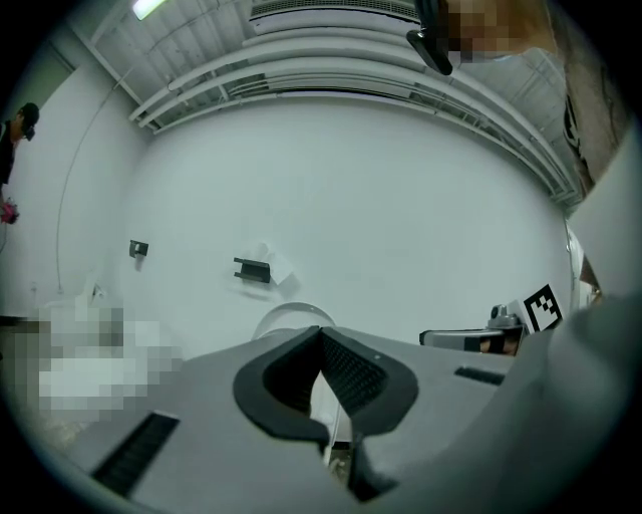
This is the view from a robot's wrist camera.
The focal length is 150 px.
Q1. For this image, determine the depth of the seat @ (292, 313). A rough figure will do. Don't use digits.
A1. Five hundred sixty-two millimetres

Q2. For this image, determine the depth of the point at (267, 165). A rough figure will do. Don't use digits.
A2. Eight hundred eighty-six millimetres

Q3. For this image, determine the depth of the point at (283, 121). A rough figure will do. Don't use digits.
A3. Nine hundred seventy millimetres

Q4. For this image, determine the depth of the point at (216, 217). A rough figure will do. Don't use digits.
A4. Eight hundred thirty-five millimetres

